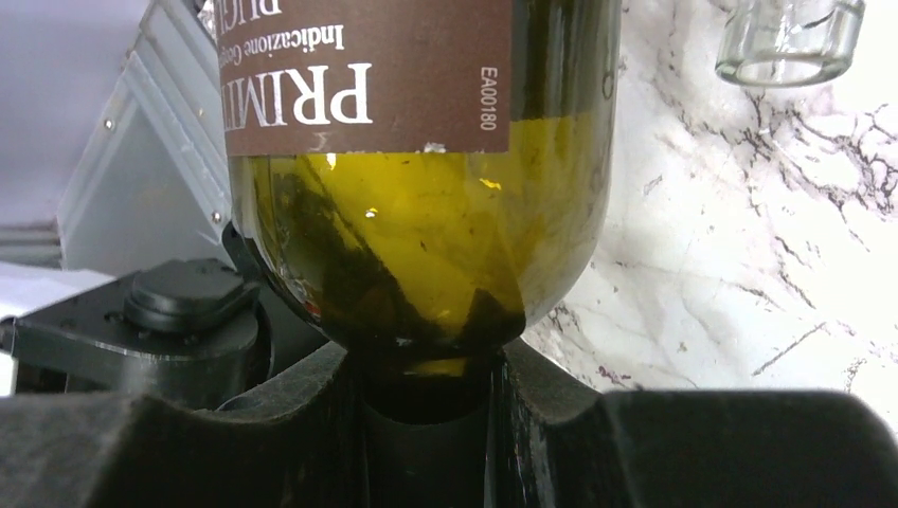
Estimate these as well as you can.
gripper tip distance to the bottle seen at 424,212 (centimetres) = 8.2
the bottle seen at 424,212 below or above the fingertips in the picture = above
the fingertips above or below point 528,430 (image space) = above
